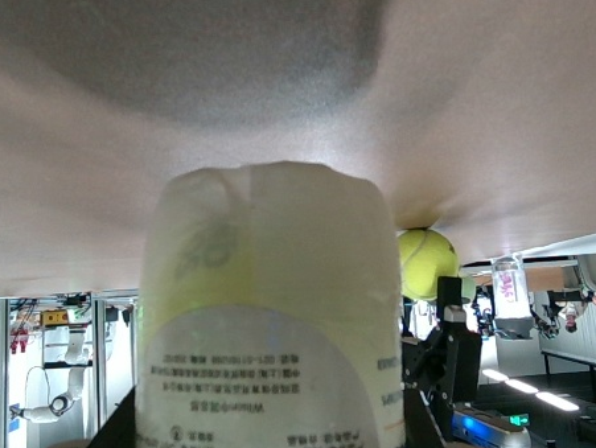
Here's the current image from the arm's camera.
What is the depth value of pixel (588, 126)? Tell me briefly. It's 19.6 cm away.
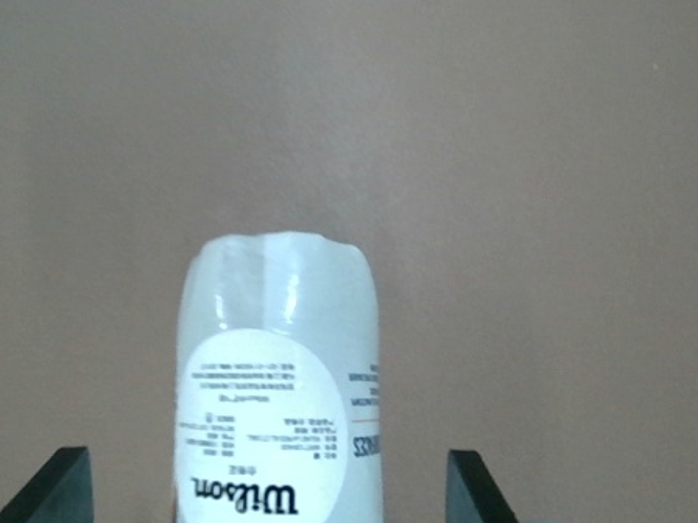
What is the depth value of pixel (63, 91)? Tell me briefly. It's 28.7 cm away.
